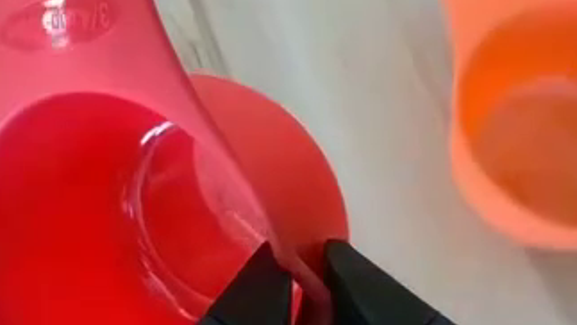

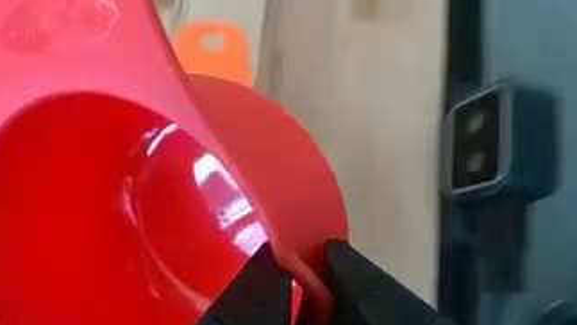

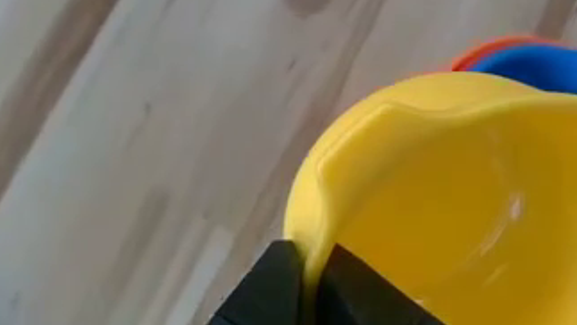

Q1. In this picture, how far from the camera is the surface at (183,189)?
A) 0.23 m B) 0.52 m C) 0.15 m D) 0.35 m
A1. A

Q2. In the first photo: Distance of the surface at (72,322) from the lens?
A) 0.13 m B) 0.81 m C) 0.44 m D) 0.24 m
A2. A

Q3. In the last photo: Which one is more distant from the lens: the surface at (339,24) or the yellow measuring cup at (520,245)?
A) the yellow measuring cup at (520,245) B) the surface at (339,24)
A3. B

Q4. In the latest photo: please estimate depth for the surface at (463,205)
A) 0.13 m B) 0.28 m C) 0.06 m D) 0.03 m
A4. A

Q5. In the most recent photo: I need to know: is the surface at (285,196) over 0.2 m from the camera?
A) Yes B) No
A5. A

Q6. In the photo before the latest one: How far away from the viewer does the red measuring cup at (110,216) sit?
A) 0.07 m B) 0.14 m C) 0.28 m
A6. B

